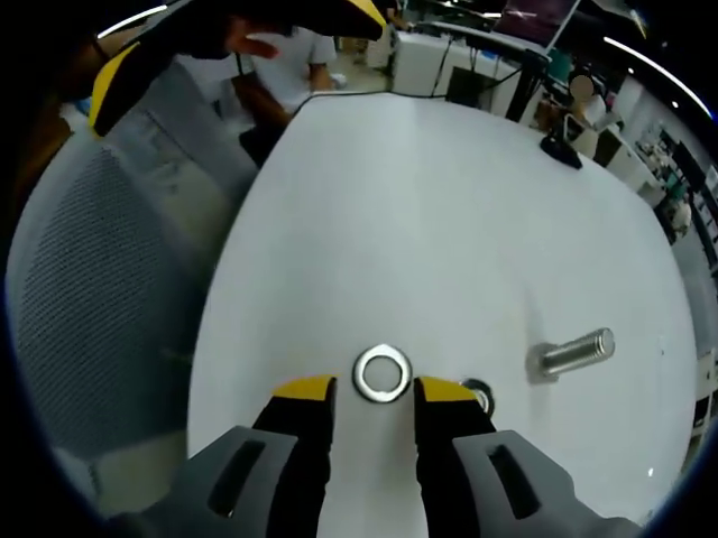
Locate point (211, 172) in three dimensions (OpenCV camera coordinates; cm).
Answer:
(-14.6, -9.5, 17.2)

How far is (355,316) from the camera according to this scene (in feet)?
0.480

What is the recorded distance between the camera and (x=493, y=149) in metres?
0.262

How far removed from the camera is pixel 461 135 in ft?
0.894

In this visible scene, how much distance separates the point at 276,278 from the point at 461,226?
151 millimetres

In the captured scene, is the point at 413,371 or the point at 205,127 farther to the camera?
the point at 205,127

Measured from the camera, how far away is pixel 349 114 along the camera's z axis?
0.280 metres

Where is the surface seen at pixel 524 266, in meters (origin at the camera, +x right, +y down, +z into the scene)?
(0.134, -0.006, 0.172)

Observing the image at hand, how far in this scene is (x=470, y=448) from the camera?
0.159 feet

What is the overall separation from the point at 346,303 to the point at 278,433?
3.78 inches

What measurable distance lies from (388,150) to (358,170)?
52 millimetres

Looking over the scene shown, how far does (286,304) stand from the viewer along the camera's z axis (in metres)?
0.148

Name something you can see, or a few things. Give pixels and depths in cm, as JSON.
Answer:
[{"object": "large washer", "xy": [381, 373], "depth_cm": 13.0}]

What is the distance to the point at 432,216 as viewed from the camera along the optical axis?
0.622 ft

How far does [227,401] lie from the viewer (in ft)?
0.373

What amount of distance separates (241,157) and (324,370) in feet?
0.721

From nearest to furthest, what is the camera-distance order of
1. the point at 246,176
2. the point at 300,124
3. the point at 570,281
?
the point at 570,281
the point at 246,176
the point at 300,124

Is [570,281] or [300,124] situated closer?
[570,281]
